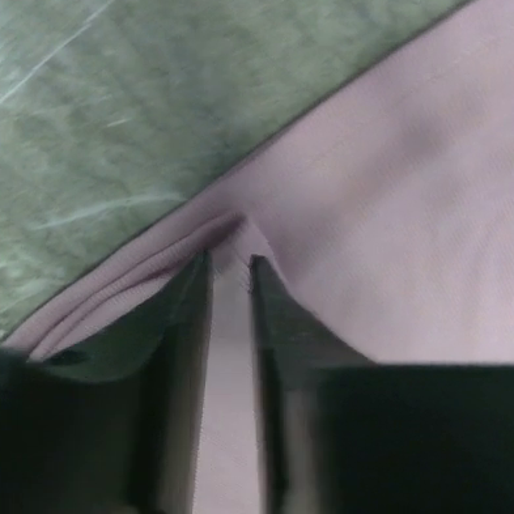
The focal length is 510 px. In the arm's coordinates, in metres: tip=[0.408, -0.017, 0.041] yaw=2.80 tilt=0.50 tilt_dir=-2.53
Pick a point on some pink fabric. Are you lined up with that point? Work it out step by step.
Pink fabric: at (468, 207)
Spot straight below the gripper: (210, 222)
Offset right in the image ≈ 0.102 m
Offset up in the image ≈ -0.008 m, after correcting for the viewing angle (in raw pixels, the point is above the landing spot)
Image right, in the arm's axes = (cos(yaw), sin(yaw)) = (cos(2.80), sin(2.80)) = (-0.942, 0.335)
Image up, in the arm's axes = (-sin(yaw), cos(yaw)) = (-0.335, -0.942)
Move = offset right × image right + offset up × image up = 0.102 × (-0.942, 0.335) + (-0.008) × (-0.335, -0.942) = (-0.093, 0.042) m
New position = tip + move = (0.408, -0.017) + (-0.093, 0.042) = (0.315, 0.025) m
Distance to move = √((-0.093)² + 0.042²) = 0.102 m
Lined up (within 0.02 m)? 0.102 ≥ 0.02, so no
